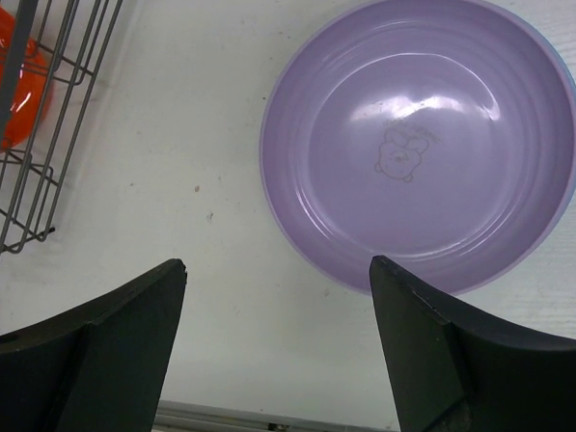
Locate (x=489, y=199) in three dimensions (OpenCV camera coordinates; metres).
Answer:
(0.136, -0.011, 0.254)

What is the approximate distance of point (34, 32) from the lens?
35.9 cm

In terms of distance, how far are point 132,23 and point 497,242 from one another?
1.132ft

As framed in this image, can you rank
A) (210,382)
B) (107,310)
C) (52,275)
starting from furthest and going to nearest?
1. (52,275)
2. (210,382)
3. (107,310)

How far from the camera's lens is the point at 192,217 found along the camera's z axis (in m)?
0.340

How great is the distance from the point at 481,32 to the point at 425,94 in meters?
0.049

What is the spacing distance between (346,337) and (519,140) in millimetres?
191

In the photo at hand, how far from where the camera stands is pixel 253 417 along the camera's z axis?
347 millimetres

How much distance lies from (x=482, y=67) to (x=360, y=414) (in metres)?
0.279

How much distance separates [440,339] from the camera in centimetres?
8.0

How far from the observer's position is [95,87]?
1.167 ft

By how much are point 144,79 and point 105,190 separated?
0.111 metres

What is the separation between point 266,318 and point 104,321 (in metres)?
0.253

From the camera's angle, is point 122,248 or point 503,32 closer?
point 503,32

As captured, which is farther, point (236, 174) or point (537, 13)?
point (236, 174)

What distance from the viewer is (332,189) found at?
28.5 centimetres

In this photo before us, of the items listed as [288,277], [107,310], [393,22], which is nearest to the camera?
[107,310]

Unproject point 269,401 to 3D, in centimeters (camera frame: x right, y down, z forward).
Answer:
(-1.6, 16.6, 33.8)

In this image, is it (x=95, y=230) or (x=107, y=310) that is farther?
(x=95, y=230)

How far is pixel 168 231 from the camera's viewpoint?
1.146 ft

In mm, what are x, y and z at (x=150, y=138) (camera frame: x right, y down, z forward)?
(-124, -70, 344)

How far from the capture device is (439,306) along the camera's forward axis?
92mm

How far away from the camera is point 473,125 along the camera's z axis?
0.253m
